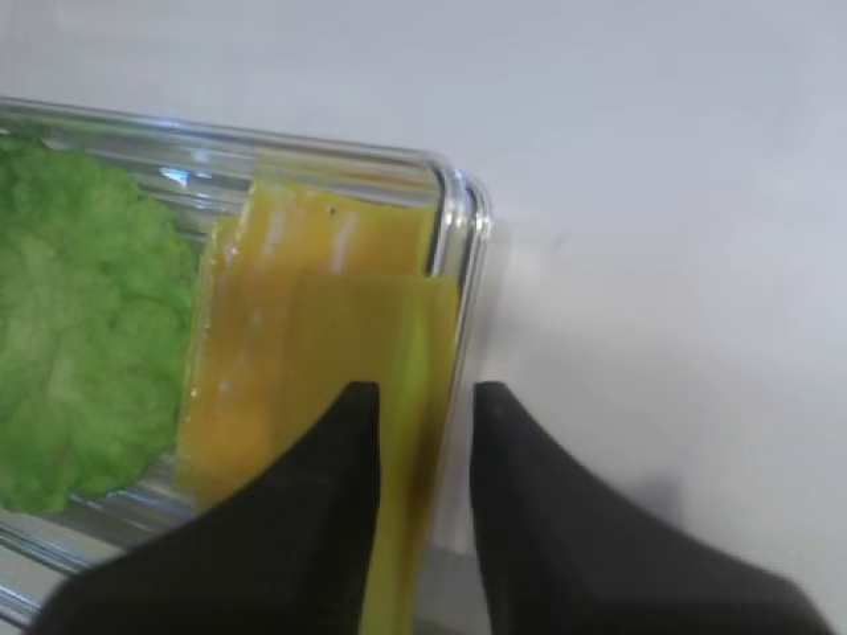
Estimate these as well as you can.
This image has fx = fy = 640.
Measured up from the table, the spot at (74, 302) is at 1.3 inches.
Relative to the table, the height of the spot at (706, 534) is 0.0 inches.
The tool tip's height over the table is 3.0 inches.
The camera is 7.5 inches above the table.
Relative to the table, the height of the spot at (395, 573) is 2.6 inches.
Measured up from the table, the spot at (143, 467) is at 1.1 inches.
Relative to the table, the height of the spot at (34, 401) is 1.4 inches.
